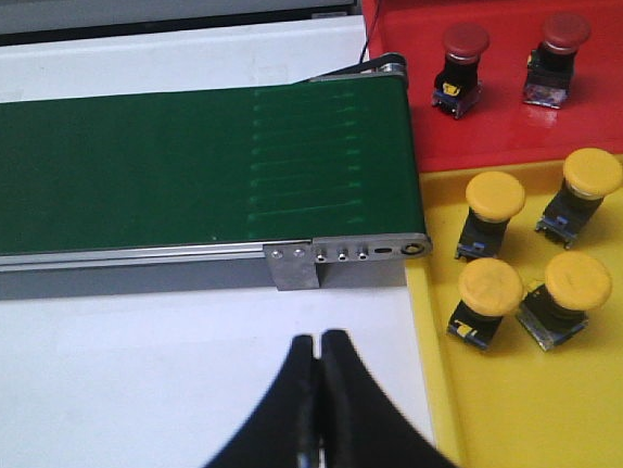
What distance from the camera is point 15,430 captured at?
385 mm

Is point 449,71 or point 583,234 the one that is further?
point 449,71

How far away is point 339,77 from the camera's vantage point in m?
0.44

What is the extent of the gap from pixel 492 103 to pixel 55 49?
0.47m

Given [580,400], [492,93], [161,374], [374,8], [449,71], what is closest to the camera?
[580,400]

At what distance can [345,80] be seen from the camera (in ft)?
1.42

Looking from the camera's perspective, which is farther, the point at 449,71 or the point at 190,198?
the point at 449,71

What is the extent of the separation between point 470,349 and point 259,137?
0.720 ft

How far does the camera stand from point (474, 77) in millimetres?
459

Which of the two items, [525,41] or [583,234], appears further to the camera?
[525,41]

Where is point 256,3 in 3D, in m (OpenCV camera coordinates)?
(-0.059, -0.248, 0.577)

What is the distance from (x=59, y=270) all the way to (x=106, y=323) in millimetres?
58

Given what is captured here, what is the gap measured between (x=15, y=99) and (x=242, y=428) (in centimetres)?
59.1

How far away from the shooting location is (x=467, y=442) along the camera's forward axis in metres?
0.35

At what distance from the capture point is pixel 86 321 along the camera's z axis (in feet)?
1.39

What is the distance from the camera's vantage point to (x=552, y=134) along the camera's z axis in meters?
0.47

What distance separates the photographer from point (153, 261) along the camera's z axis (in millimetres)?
374

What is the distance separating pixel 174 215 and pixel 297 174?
9.3 cm

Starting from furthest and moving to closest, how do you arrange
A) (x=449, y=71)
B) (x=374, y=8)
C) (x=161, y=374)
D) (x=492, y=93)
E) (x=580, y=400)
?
1. (x=374, y=8)
2. (x=492, y=93)
3. (x=449, y=71)
4. (x=161, y=374)
5. (x=580, y=400)

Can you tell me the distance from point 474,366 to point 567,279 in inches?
3.65

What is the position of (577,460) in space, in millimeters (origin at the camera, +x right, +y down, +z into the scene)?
(166, 142, 337)

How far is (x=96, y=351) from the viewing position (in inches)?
16.14

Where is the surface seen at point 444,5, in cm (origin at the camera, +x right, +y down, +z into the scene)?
(14.1, -24.2, 56.8)
